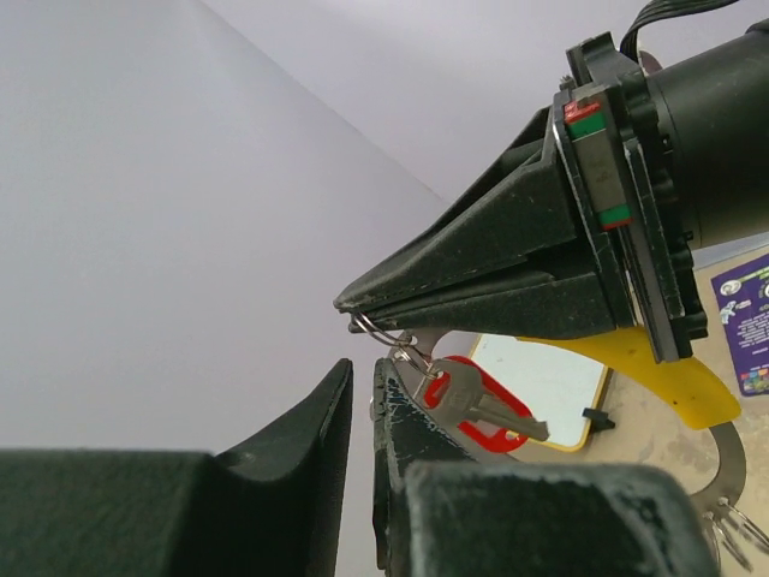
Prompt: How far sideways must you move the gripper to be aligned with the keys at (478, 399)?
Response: 1.5 in to the right

